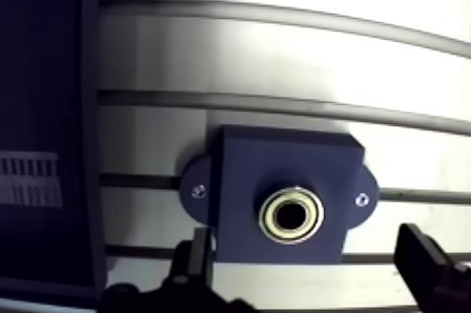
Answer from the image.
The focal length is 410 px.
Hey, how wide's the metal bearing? 34 mm.
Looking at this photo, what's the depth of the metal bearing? 213 mm.
